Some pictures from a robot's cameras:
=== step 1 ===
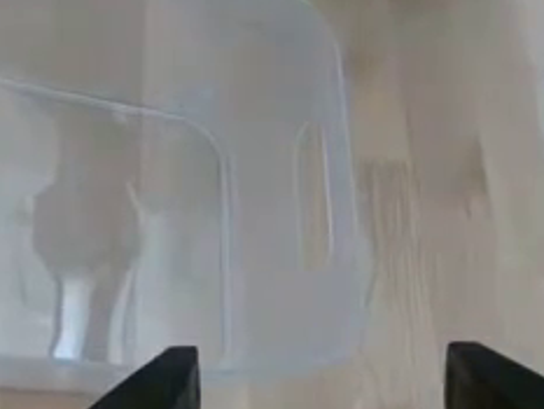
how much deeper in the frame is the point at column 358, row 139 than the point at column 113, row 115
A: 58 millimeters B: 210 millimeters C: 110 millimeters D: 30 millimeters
A
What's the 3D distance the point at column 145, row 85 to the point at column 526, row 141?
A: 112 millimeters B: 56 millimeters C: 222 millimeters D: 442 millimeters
C
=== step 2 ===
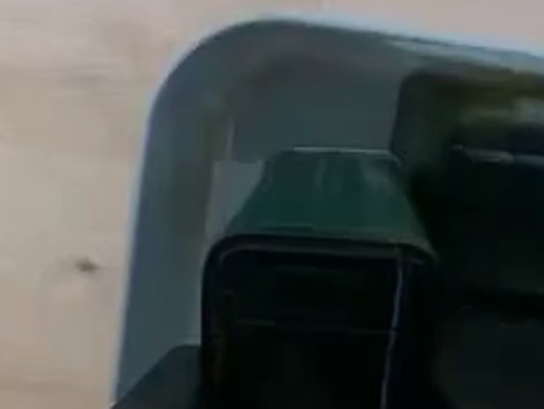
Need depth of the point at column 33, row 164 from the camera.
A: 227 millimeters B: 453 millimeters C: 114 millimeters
A
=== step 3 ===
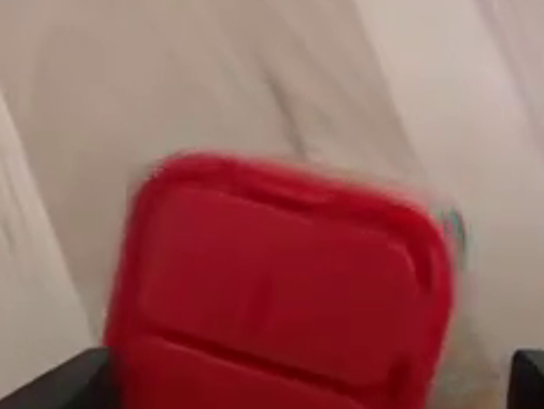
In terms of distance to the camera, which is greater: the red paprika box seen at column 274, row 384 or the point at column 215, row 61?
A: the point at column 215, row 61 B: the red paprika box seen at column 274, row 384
A
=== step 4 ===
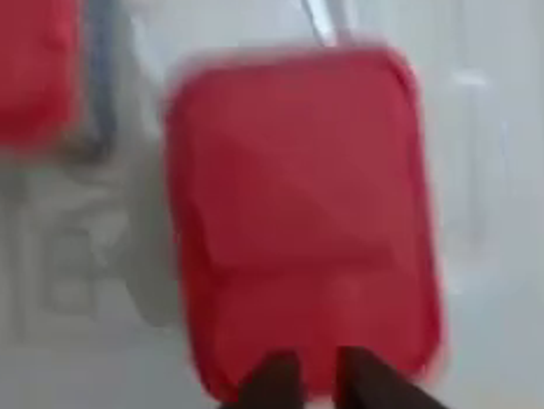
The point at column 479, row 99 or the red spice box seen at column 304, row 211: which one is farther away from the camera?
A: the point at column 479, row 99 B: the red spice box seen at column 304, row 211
A
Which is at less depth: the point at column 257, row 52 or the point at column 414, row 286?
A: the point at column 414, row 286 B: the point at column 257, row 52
A
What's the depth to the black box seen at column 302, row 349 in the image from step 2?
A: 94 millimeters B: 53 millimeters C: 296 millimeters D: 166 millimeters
A
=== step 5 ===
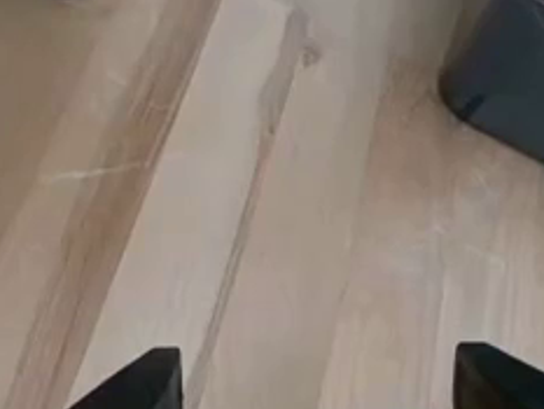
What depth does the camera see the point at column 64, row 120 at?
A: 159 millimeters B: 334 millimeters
B
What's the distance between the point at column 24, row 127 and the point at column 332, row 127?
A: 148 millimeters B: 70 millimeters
A
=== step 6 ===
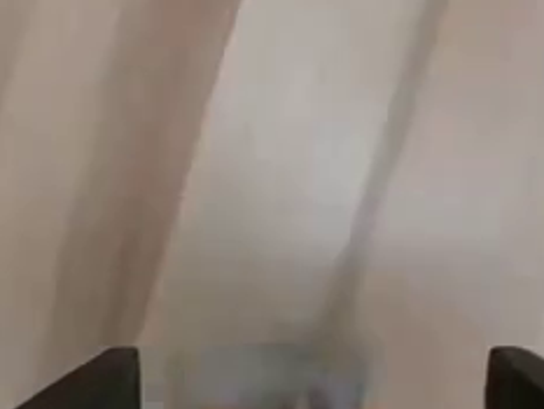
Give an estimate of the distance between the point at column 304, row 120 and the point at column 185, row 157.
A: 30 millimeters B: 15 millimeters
A
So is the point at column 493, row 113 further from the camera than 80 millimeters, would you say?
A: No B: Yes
B
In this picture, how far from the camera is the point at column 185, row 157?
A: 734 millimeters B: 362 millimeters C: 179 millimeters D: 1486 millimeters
C
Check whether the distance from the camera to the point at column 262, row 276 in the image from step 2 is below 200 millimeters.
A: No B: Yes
B
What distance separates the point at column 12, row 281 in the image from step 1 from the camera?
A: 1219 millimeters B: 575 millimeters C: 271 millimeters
C
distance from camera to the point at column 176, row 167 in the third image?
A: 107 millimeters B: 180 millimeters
A
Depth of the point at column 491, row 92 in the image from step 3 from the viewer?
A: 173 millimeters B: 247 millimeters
A
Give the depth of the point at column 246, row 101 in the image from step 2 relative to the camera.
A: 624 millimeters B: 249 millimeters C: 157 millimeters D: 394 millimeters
C
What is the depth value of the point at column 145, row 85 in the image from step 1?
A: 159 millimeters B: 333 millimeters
B
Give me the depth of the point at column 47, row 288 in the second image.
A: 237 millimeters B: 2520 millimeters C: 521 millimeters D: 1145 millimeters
A
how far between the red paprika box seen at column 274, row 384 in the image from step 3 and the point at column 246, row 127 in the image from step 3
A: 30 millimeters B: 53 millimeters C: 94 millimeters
C
